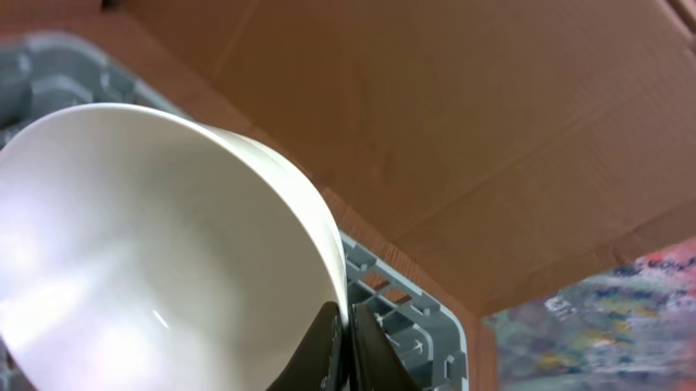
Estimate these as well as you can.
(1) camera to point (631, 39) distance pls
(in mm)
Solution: roughly 342 mm
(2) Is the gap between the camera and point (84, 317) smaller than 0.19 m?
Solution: yes
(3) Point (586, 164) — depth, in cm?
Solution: roughly 41.5 cm
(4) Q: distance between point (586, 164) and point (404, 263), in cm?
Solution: roughly 28.4 cm
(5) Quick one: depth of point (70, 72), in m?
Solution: roughly 0.307 m
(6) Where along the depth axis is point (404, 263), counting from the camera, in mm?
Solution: roughly 565 mm
